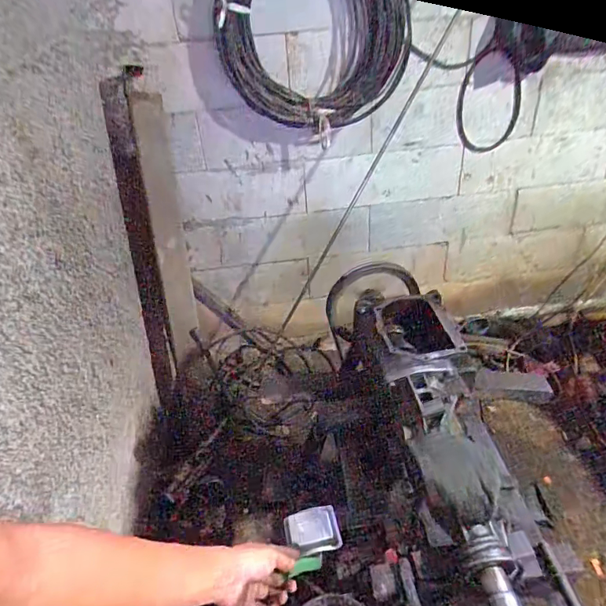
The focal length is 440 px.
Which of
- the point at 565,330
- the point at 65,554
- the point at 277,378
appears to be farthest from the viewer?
the point at 565,330

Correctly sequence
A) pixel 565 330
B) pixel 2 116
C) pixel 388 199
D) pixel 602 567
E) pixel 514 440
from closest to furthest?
pixel 2 116, pixel 602 567, pixel 514 440, pixel 388 199, pixel 565 330

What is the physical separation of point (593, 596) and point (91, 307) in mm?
1519

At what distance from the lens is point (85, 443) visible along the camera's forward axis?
110.0 centimetres

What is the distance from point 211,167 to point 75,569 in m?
1.276

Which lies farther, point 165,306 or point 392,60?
point 165,306

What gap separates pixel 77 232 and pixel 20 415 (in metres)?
0.491

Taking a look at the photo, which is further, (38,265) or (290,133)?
(290,133)

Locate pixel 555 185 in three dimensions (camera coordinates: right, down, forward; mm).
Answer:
(958, -446, 1675)

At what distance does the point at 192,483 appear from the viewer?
136.4 centimetres

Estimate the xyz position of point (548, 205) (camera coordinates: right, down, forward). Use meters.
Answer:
(0.953, -0.380, 1.713)

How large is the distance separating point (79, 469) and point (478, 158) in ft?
5.128

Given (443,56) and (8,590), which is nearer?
(8,590)

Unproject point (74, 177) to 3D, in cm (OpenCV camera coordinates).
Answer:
(-61.2, -33.5, 117.9)

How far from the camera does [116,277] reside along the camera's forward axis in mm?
1372

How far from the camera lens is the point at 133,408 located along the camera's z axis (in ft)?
4.491

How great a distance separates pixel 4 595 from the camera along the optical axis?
323mm

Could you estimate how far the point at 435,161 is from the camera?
154.8 cm

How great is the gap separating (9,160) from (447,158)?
1.299 meters

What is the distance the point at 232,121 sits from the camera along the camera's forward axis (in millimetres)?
1280

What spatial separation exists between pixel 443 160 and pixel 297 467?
3.746 feet

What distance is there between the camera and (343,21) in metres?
1.149

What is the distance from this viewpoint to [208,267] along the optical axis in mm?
1689
